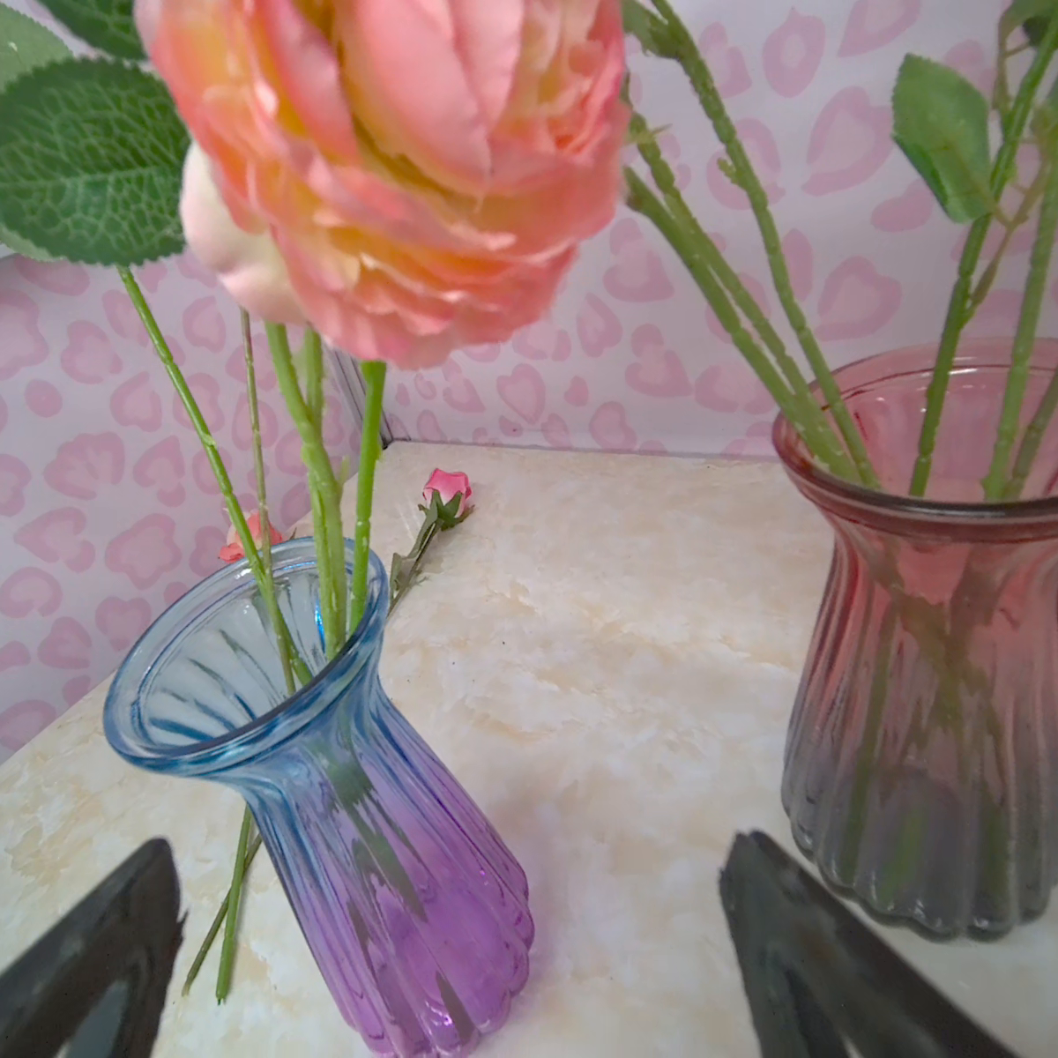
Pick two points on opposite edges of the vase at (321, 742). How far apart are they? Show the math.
Actual size: about 22.5 cm
Endpoints: (191, 590), (524, 981)
Apparent size = sqrt((524 - 191)^2 + (981 - 590)^2) = 514 px
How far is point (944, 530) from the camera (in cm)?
15.4
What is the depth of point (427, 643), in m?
0.515
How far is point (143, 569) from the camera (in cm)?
74.0
